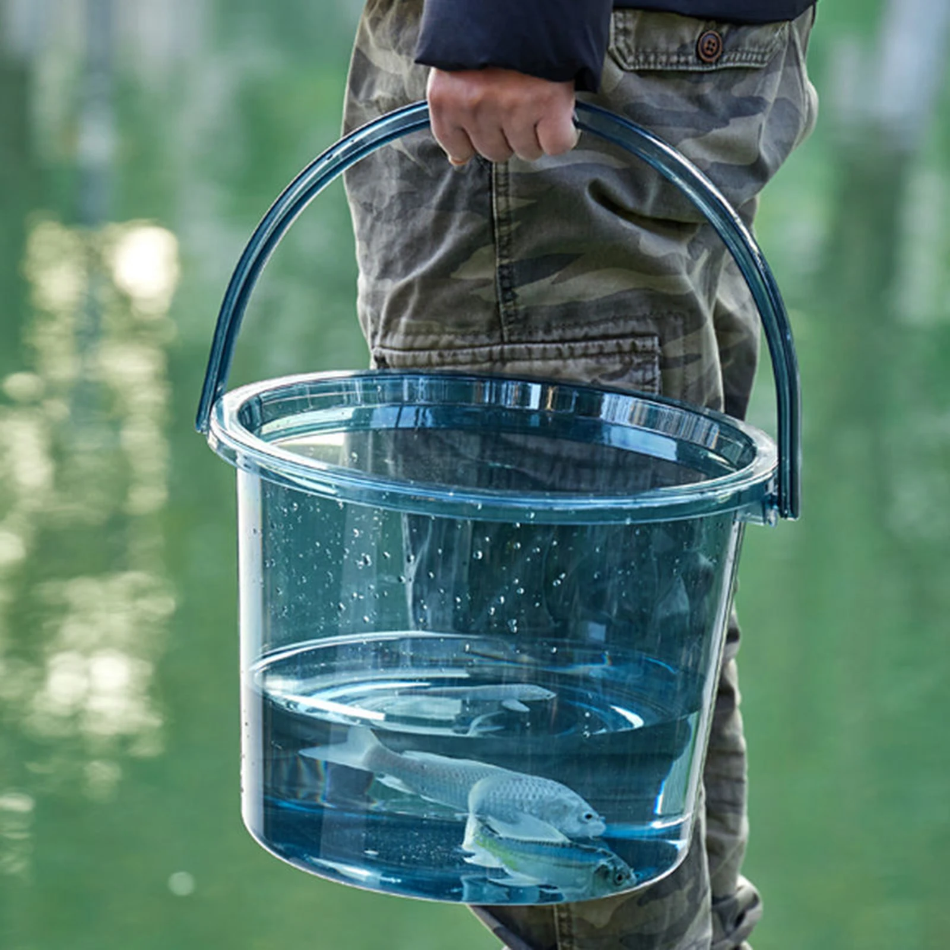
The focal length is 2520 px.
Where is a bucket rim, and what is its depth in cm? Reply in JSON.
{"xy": [492, 502], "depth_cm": 122.6}
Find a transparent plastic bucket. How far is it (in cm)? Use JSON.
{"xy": [484, 601], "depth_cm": 129.0}
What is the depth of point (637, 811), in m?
1.304
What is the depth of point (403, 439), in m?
1.450
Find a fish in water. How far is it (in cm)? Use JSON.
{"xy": [471, 788], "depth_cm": 127.3}
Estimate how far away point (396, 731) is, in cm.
128.0
